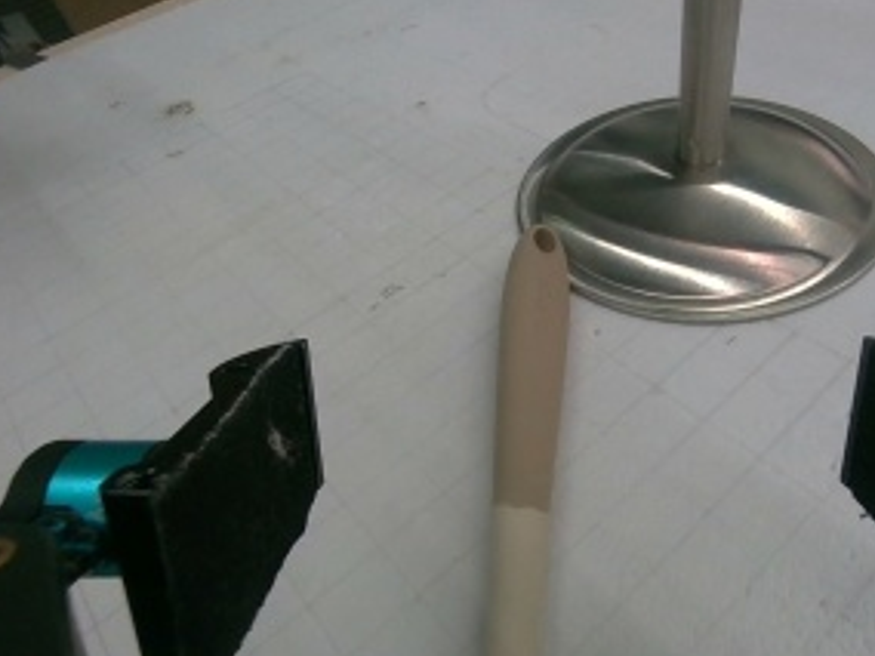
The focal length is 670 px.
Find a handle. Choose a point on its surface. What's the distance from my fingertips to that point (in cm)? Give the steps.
Where the fingertips would meet: at (564, 389), depth ≈ 11.2 cm
Handle: at (537, 294), depth ≈ 22.6 cm
Forward = object depth - fingertip depth = 22.6 - 11.2 = 11.4 cm
Right of the fingertips ≈ 0.0 cm
Down from the fingertips ≈ -2.5 cm
Straight-line distance = √(forward² + right² + down²) = √(11.4² + 0.0² + (-2.5)²) = 11.7 cm
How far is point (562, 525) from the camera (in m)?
0.19
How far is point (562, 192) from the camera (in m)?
0.28
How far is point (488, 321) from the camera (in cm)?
24.3
